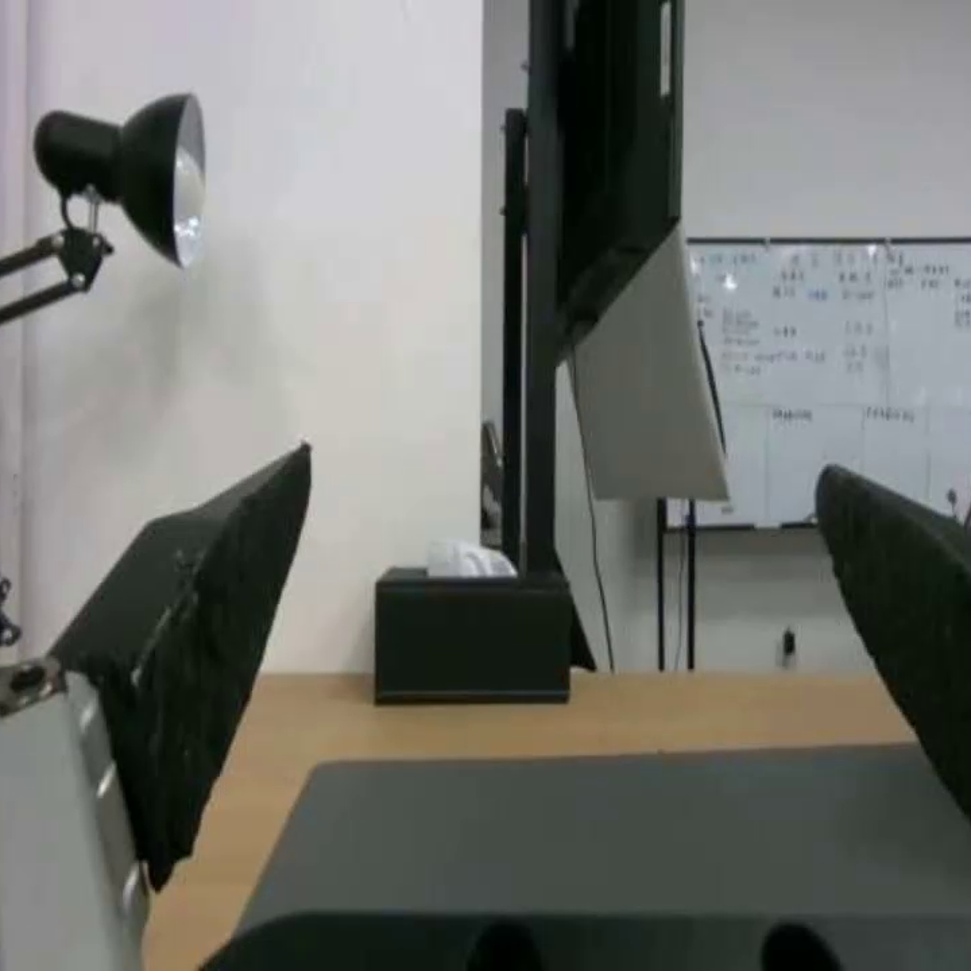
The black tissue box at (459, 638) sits 662 mm from the camera.
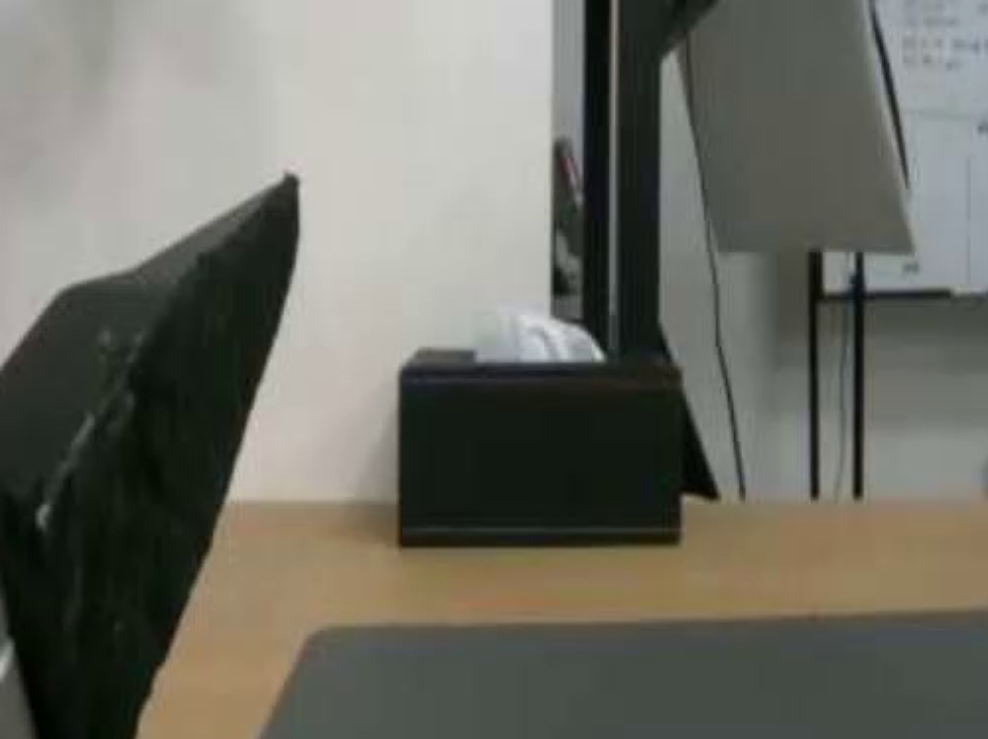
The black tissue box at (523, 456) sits 667 mm from the camera.
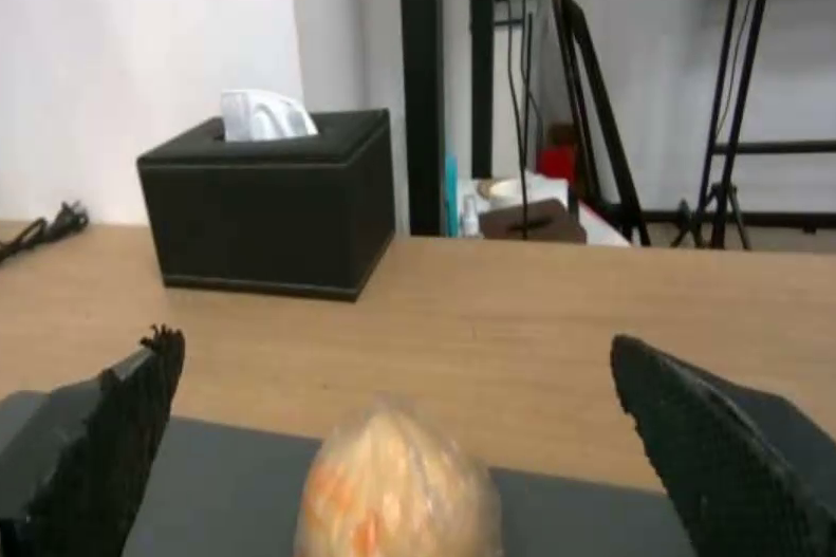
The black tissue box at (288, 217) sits 414 mm from the camera.
